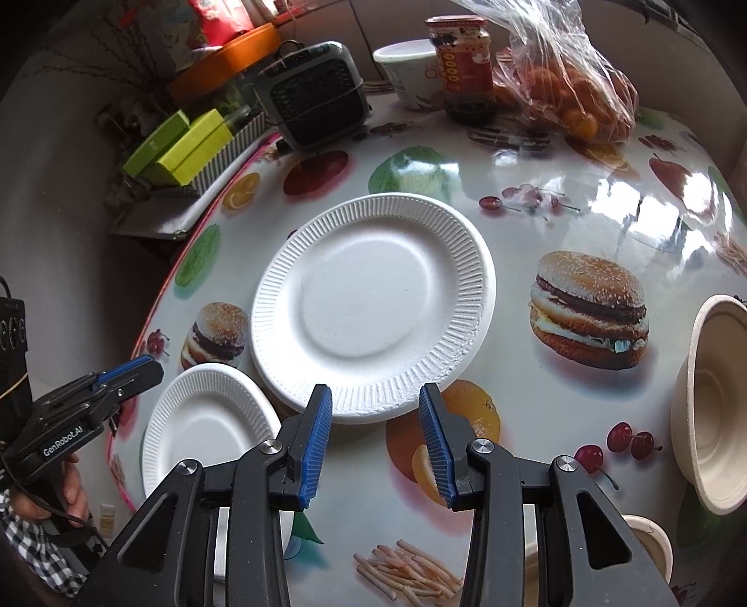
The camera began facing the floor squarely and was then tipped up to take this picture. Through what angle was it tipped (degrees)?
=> 33
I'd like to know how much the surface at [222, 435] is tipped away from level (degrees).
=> 3
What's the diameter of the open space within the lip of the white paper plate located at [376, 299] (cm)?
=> 15.9
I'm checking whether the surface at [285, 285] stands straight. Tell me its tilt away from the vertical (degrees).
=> 68
